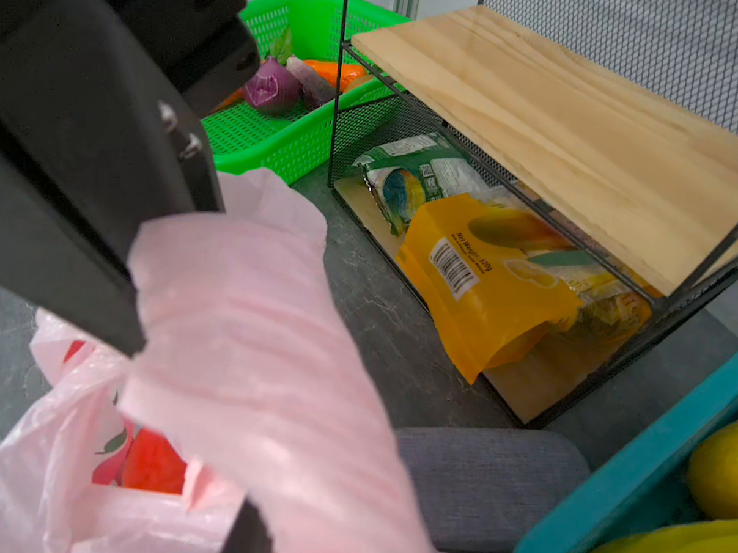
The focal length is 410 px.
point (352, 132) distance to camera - 43.1 centimetres
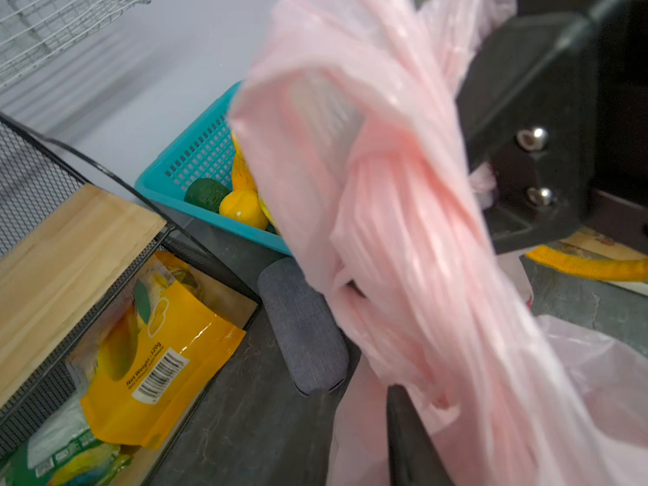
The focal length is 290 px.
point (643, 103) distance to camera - 6.0 centimetres
